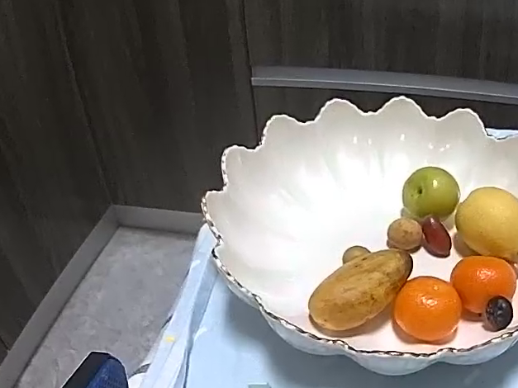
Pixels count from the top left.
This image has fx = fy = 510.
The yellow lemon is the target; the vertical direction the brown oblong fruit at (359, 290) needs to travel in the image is up.
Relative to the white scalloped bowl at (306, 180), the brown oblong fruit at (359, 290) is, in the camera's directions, 4.1 centimetres right, 7.8 centimetres down and 12.6 centimetres back.
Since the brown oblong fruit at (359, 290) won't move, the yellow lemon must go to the left in the image to meet it.
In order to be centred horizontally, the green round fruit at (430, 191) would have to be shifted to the left.
